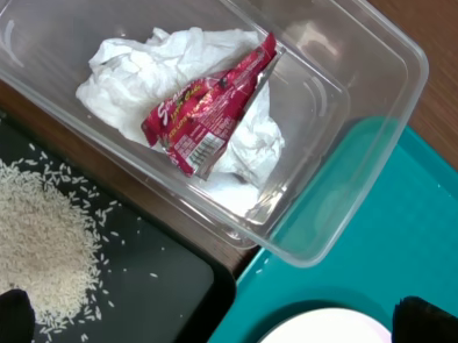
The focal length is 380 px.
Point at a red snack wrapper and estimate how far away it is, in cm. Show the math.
Position in the image: (192, 123)
Opposite edges: (168, 156), (248, 54)
Size in pixels = √((248 − 168)² + (156 − 54)²) = 130 px
Real size ≈ 10.5 cm
Distance = focal length × real size ÷ size in pixels = 380 × 10.5 ÷ 130 = 30.7 cm
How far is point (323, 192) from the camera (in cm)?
33.8
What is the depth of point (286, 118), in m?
0.36
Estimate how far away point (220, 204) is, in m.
0.35
